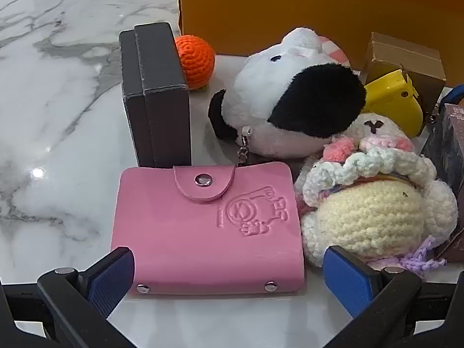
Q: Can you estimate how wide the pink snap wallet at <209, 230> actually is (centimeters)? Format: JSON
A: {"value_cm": 9.9}
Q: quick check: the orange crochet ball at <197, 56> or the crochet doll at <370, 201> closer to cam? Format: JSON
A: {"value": "crochet doll"}
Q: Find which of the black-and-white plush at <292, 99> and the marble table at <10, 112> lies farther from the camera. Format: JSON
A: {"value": "marble table"}
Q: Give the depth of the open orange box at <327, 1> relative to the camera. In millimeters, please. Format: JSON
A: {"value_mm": 262}
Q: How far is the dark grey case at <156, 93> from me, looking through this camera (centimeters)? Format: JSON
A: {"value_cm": 17.7}
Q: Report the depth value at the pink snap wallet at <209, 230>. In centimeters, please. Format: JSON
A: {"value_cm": 18.6}
